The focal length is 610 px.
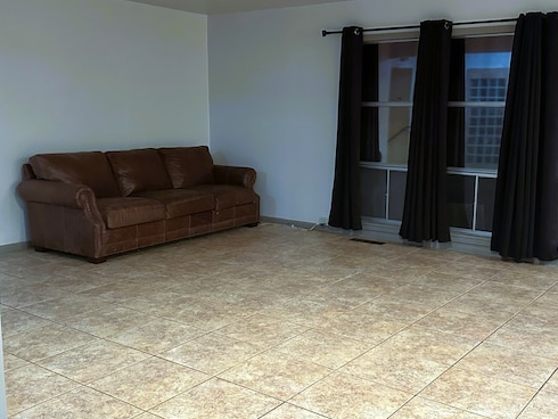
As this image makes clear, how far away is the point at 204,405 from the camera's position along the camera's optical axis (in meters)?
2.63

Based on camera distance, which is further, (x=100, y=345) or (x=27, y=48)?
(x=27, y=48)

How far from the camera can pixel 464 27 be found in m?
5.40

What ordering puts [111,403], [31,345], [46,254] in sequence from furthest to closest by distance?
1. [46,254]
2. [31,345]
3. [111,403]

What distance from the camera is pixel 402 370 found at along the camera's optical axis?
299cm

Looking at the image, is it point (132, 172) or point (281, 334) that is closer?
point (281, 334)

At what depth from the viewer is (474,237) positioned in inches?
220

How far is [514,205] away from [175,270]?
287cm

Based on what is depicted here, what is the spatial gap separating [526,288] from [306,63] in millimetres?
3278

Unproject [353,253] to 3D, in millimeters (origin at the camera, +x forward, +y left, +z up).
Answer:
(5492, -677, -398)

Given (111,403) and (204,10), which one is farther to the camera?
(204,10)

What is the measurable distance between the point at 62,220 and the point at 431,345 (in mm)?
3307

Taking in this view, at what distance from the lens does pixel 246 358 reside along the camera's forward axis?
314 cm

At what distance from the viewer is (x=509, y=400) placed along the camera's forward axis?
269 centimetres

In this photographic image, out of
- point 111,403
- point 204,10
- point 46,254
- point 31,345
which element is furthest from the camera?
point 204,10

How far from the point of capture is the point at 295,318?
374 cm

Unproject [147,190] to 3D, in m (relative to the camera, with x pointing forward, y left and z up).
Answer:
(6.05, 1.31, 0.19)

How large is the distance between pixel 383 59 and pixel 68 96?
10.1ft

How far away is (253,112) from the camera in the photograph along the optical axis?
22.6 feet

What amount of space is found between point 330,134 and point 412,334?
3198mm

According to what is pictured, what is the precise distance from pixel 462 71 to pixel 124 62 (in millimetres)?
3371

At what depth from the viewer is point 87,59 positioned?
233 inches

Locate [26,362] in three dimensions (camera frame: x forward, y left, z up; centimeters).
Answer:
(307, 128, -78)
